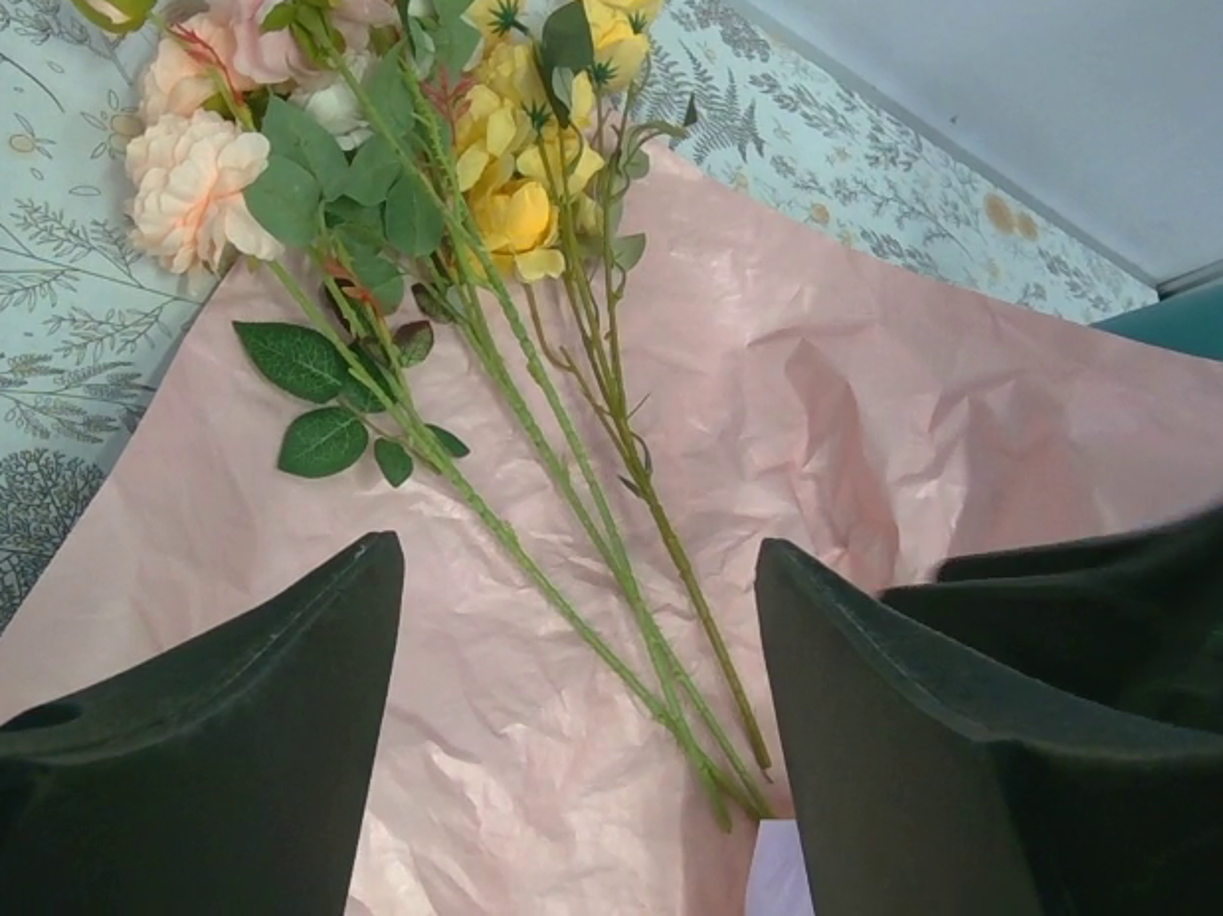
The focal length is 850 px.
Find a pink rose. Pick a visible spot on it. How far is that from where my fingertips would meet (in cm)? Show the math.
Where the fingertips would meet: pixel (583, 557), depth ~ 14.9 cm
Pink rose: pixel (192, 159), depth ~ 32.6 cm
Forward = object depth - fingertip depth = 32.6 - 14.9 = 17.7 cm
Right of the fingertips ~ -15.4 cm
Down from the fingertips ~ -13.1 cm
Distance = sqrt(forward**2 + right**2 + down**2) = sqrt(17.7**2 + (-15.4)**2 + (-13.1)**2) = 26.9 cm
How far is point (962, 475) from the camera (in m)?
0.452
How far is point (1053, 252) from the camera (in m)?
0.771
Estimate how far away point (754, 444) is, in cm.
49.6
